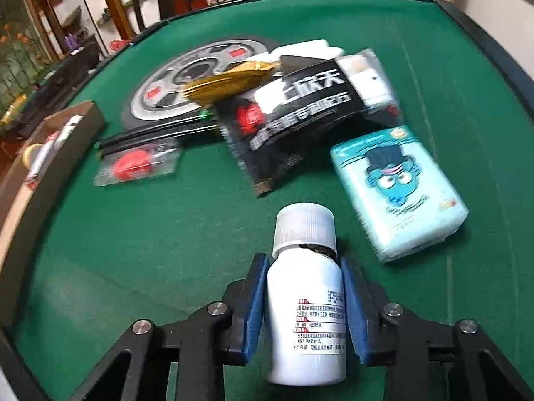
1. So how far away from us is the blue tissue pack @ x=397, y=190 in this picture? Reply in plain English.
The distance from the camera to the blue tissue pack @ x=397, y=190 is 12.1 cm.
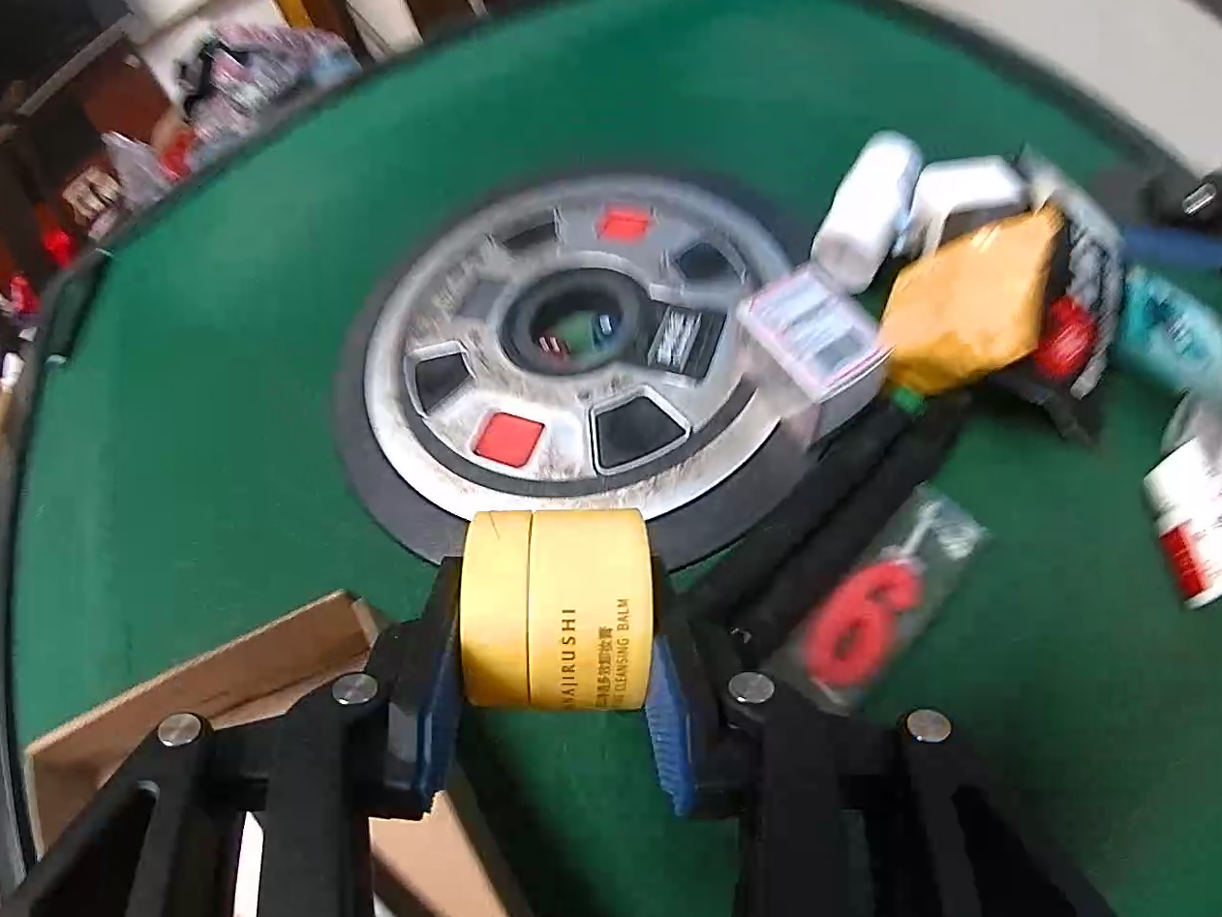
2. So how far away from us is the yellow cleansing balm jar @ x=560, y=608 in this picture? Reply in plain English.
The distance from the camera to the yellow cleansing balm jar @ x=560, y=608 is 9.7 cm.
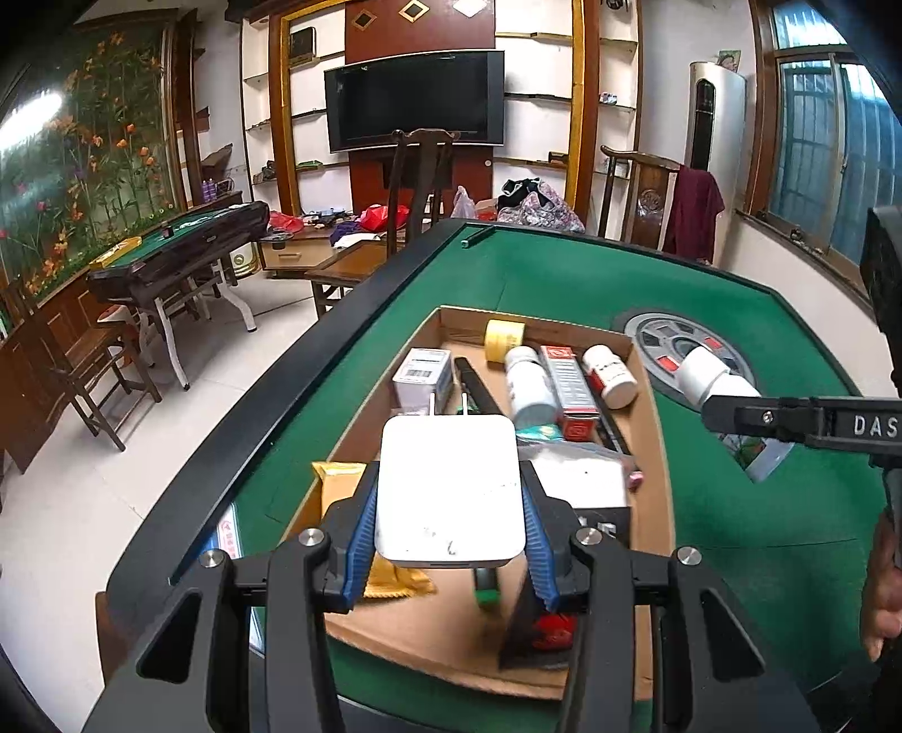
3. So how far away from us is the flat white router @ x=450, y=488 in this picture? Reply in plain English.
The distance from the camera to the flat white router @ x=450, y=488 is 9.9 cm.
